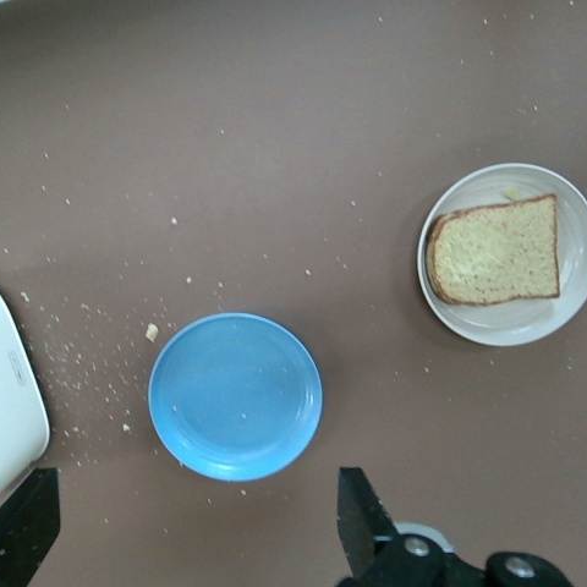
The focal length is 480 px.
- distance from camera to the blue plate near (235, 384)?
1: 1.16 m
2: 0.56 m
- 2
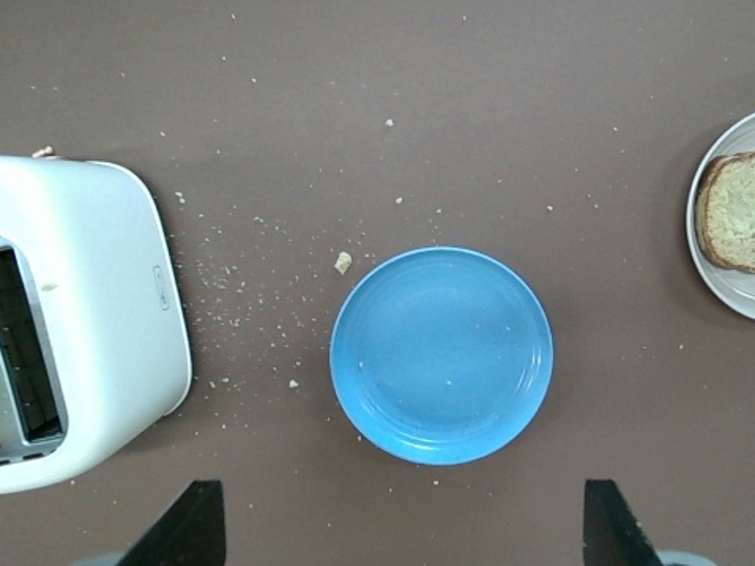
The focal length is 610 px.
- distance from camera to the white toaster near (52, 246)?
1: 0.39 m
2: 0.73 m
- 1
